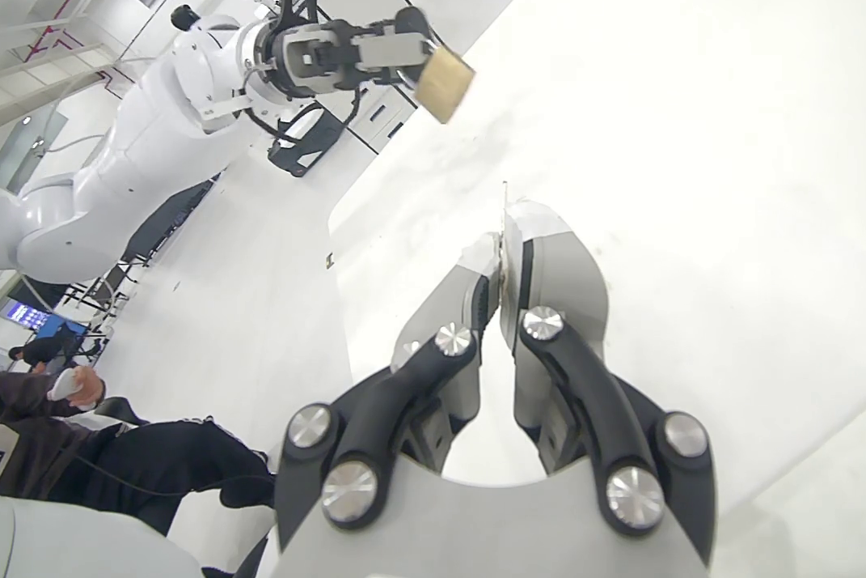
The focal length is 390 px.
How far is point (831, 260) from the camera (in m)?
0.17
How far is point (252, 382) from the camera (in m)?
2.44
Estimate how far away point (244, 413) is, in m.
2.29
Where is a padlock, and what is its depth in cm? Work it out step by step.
Position in the image: (442, 83)
Opposite edges: (426, 109), (460, 57)
Size in the image = √((460 − 426)² + (109 − 57)²) = 62 px
Real size ≈ 4.5 cm
Distance from the camera = focal length × real size ÷ size in the image = 390 × 4.5 ÷ 62 = 28.3 cm
